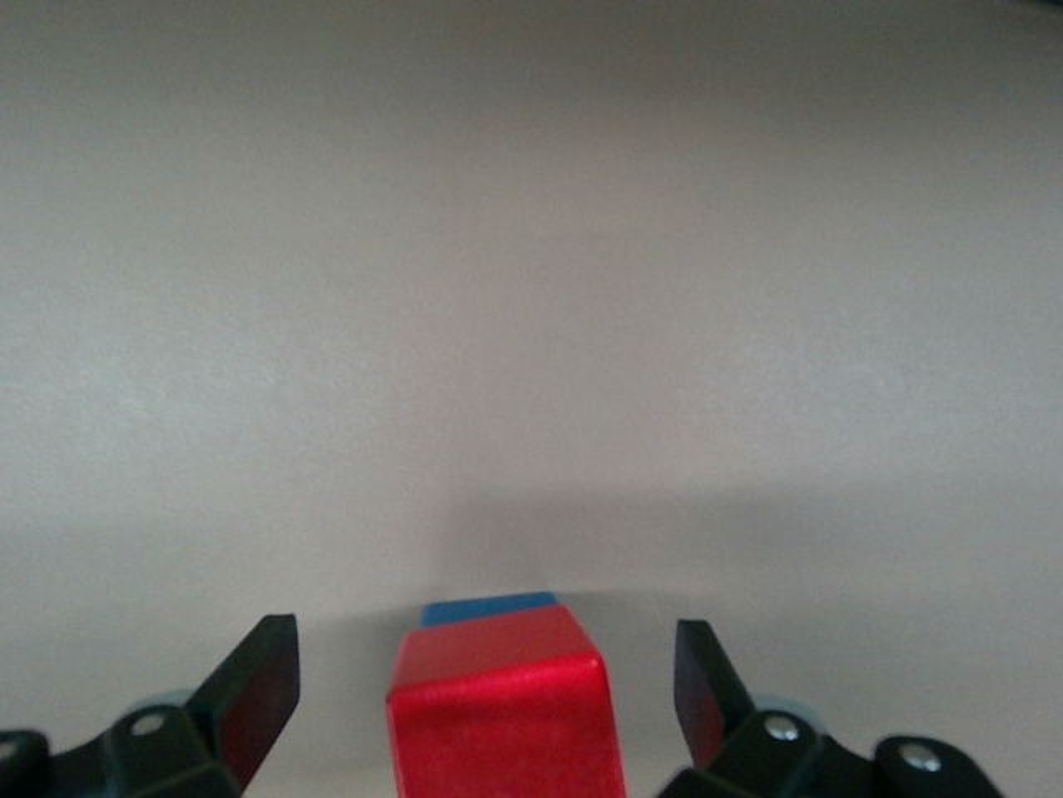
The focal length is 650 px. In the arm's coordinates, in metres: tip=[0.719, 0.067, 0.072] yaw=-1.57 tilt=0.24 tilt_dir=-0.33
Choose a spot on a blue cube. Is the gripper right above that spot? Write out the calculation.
Blue cube: at (489, 609)
Going straight down, the gripper lands at: (493, 635)
Offset right in the picture ≈ 0.000 m
Offset up in the picture ≈ -0.005 m (measured parallel to the ground, though from here the point appears above the landing spot)
Picture right, in the arm's axes = (cos(yaw), sin(yaw)) = (cos(-1.57), sin(-1.57)) = (0.001, -1.000)
Picture up, in the arm's axes = (-sin(yaw), cos(yaw)) = (1.000, 0.001)
Move = offset right × picture right + offset up × picture up = 0.000 × (0.001, -1.000) + (-0.005) × (1.000, 0.001) = (-0.005, 0.000) m
New position = tip + move = (0.719, 0.067) + (-0.005, 0.000) = (0.714, 0.067) m
Distance to move = √((-0.005)² + 0.000²) = 0.005 m
Lined up (within 0.02 m)? 0.005 < 0.02, so yes
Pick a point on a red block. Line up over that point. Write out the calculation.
Red block: at (504, 717)
Going straight down, the gripper lands at: (493, 635)
Offset right in the picture ≈ 0.002 m
Offset up in the picture ≈ -0.013 m
Picture right, in the arm's axes = (cos(yaw), sin(yaw)) = (cos(-1.57), sin(-1.57)) = (0.001, -1.000)
Picture up, in the arm's axes = (-sin(yaw), cos(yaw)) = (1.000, 0.001)
Move = offset right × picture right + offset up × picture up = 0.002 × (0.001, -1.000) + (-0.013) × (1.000, 0.001) = (-0.013, -0.002) m
New position = tip + move = (0.719, 0.067) + (-0.013, -0.002) = (0.706, 0.065) m
Distance to move = √((-0.013)² + (-0.002)²) = 0.013 m
Lined up already (within 0.02 m)? 0.013 < 0.02, so yes
